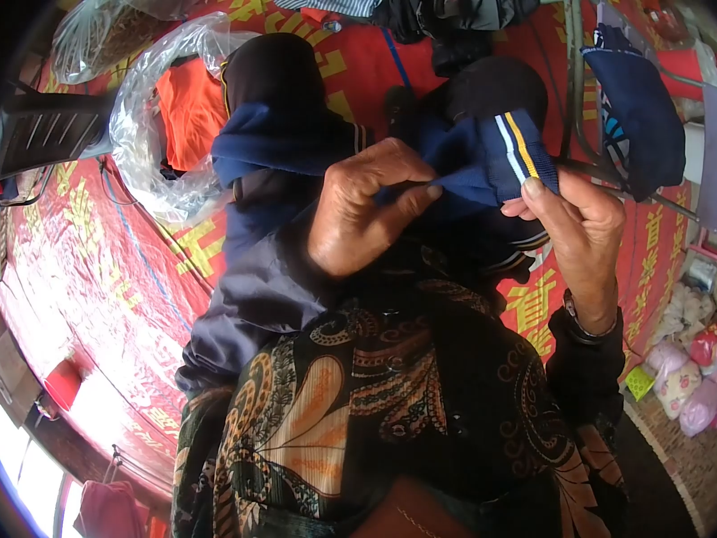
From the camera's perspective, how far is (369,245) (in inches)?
7.53

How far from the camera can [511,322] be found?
3.185 ft

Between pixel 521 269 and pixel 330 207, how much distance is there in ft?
0.823

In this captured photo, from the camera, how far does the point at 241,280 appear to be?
219 millimetres

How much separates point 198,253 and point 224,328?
2.184 ft

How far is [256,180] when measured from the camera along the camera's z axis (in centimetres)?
27.5

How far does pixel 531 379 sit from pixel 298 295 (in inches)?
8.09

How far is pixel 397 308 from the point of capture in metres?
0.228

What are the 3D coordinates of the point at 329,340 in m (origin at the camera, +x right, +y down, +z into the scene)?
(-0.023, 0.054, 0.205)

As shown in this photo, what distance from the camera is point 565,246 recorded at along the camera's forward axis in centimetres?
14.8

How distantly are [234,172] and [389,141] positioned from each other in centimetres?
18.7

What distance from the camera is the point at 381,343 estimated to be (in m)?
0.197

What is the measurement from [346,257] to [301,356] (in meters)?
0.080

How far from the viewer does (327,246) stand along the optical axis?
195 mm

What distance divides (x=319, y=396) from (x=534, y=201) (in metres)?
0.198

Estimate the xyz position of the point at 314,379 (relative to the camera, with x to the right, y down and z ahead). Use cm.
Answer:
(-3.2, 7.7, 17.9)

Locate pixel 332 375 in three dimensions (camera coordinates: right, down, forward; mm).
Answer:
(-19, 74, 180)

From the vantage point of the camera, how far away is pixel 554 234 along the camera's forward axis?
153mm

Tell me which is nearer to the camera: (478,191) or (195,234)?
(478,191)
